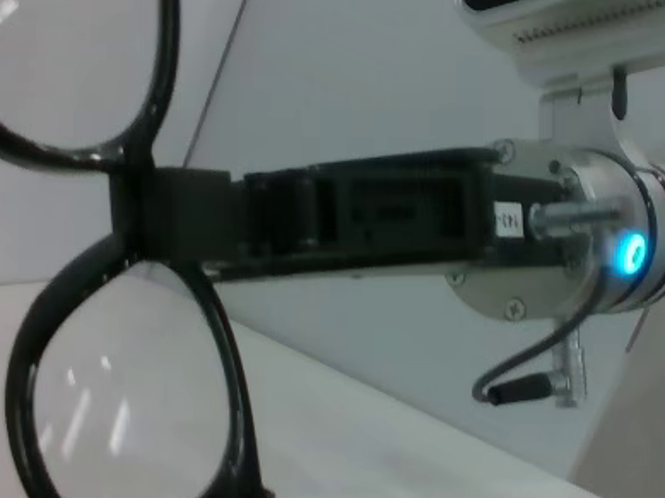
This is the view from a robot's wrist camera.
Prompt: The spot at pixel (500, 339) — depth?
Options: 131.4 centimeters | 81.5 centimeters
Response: 81.5 centimeters

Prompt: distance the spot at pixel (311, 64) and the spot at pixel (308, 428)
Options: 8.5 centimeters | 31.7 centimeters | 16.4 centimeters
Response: 31.7 centimeters

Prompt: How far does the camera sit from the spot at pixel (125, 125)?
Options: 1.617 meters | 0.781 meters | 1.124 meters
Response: 0.781 meters

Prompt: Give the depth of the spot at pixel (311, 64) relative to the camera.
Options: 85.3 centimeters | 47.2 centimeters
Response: 85.3 centimeters

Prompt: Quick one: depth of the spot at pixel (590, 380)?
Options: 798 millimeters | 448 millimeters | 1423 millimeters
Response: 798 millimeters

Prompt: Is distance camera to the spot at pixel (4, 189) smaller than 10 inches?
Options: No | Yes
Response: No

